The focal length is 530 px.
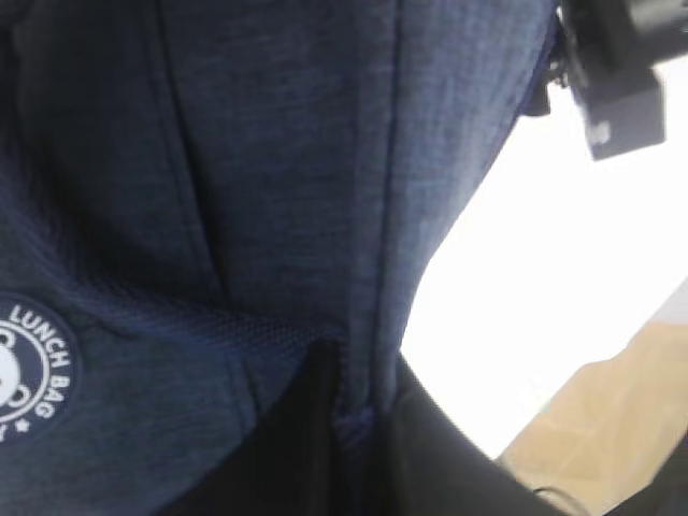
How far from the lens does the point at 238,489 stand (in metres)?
0.066

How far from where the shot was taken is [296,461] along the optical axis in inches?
2.87

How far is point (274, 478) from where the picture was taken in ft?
0.226

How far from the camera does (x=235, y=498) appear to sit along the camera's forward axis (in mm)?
64

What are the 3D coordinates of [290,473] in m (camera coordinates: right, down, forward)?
(-0.007, 0.031, 0.070)

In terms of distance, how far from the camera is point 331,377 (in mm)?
97

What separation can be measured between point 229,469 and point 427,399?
3.4 cm

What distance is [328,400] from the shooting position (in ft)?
0.295

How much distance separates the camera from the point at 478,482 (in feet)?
0.221

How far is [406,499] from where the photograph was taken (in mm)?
64

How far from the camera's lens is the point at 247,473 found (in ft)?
0.230

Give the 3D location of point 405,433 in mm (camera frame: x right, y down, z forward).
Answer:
(9, 29, 80)

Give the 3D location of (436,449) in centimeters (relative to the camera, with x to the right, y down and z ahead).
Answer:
(1.3, 3.0, 7.6)

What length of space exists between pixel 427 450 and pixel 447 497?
11 millimetres
